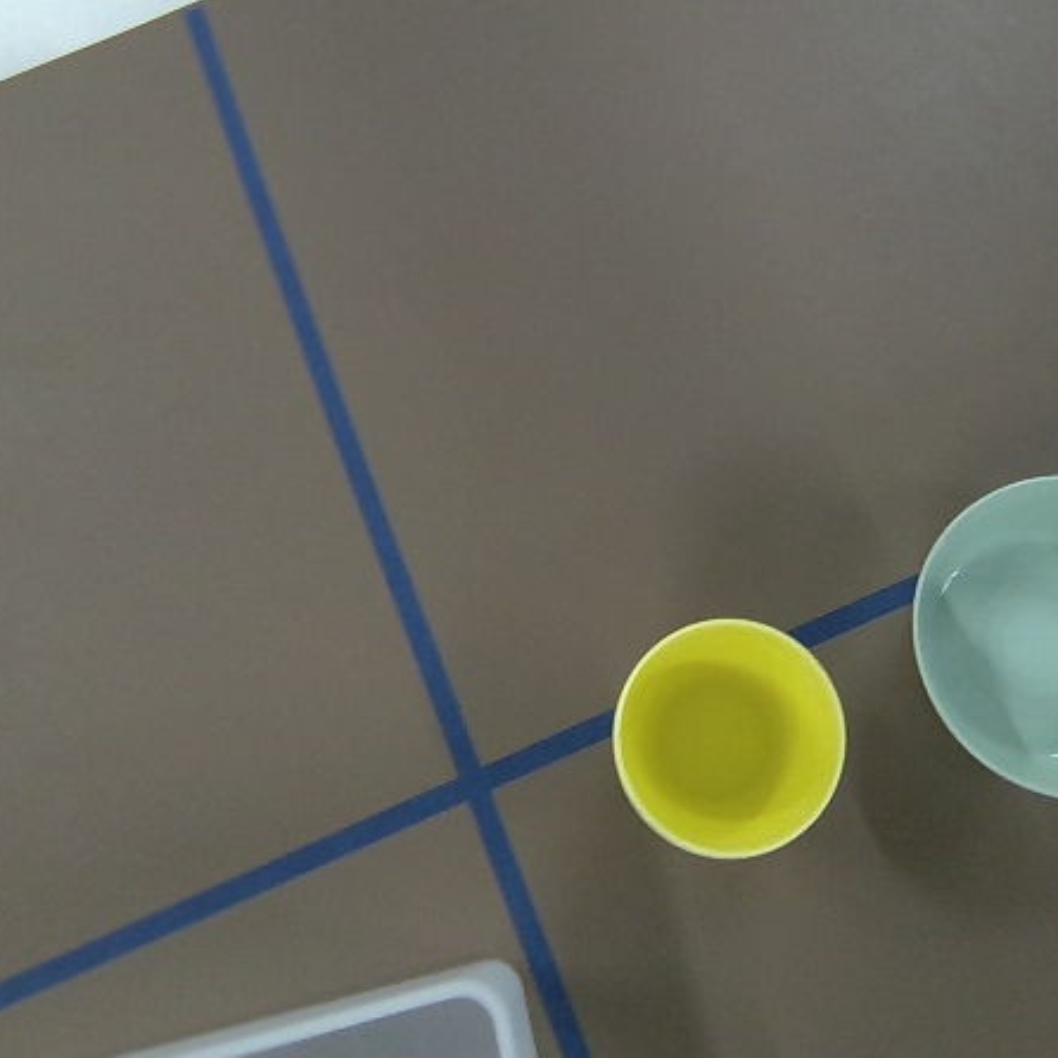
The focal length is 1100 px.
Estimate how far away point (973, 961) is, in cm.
41.8
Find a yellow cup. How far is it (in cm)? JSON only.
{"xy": [729, 715], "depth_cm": 44.6}
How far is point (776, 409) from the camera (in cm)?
47.8
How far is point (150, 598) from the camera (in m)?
0.473
